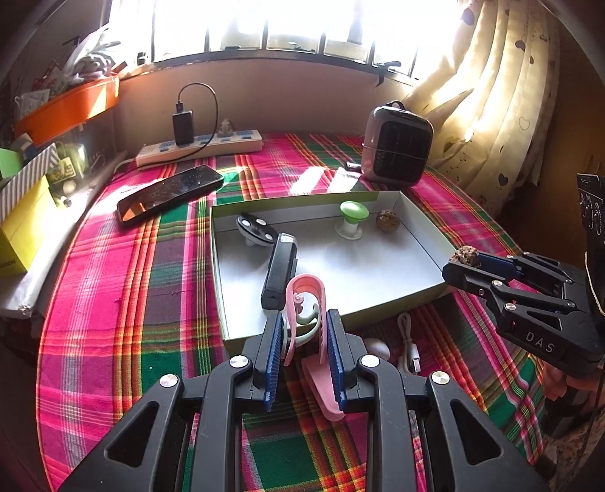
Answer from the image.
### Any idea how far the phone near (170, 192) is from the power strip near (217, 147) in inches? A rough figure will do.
6 inches

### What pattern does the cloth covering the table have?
It has a plaid pattern with pink, green, black and yellow lines.

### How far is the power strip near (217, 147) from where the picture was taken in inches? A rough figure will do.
15 inches

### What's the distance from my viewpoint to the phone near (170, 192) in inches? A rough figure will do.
11 inches

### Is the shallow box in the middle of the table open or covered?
Open

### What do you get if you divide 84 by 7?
12

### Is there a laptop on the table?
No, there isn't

